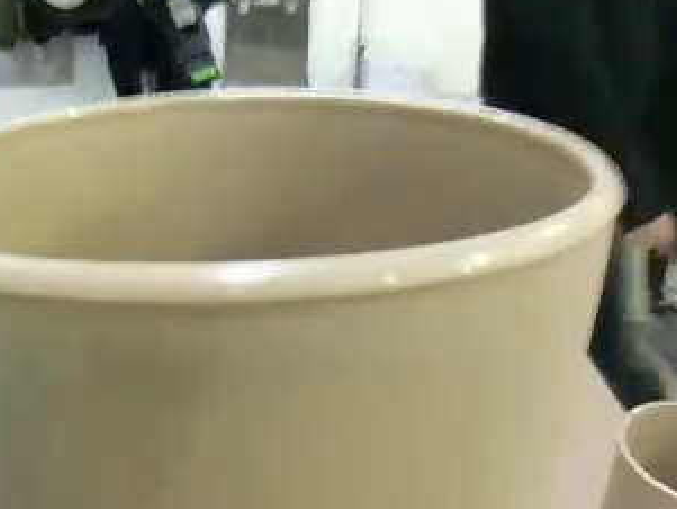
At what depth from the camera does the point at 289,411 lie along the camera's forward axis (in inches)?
2.35

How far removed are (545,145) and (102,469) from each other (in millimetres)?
65

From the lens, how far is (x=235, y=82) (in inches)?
154.03

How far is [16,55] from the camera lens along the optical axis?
3634mm

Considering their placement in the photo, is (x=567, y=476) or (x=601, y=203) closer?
(x=601, y=203)

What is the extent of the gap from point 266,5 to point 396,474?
394.4 cm

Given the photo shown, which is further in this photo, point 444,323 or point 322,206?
point 322,206

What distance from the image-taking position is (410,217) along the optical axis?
0.394 feet

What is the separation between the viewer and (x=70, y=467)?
62 millimetres

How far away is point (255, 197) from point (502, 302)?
71mm

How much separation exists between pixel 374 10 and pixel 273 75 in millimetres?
596

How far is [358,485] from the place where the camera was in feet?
0.212

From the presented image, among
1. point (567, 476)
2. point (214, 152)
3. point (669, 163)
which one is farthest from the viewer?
point (669, 163)

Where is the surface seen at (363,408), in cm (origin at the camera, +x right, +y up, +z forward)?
(0.2, -1.2, 6.1)

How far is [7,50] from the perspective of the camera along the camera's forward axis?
350.0 centimetres

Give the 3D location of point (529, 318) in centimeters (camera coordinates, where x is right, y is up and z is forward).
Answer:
(1.6, -0.5, 6.7)

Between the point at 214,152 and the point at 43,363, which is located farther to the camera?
the point at 214,152

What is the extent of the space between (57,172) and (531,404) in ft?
0.249

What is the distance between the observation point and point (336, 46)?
3939mm

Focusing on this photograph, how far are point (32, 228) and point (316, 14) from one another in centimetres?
392.7

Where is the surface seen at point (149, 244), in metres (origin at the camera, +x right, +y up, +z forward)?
(-0.030, 0.002, 0.126)

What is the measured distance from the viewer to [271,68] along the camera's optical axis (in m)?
3.914

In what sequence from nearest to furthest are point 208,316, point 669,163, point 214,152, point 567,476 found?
point 208,316, point 214,152, point 567,476, point 669,163
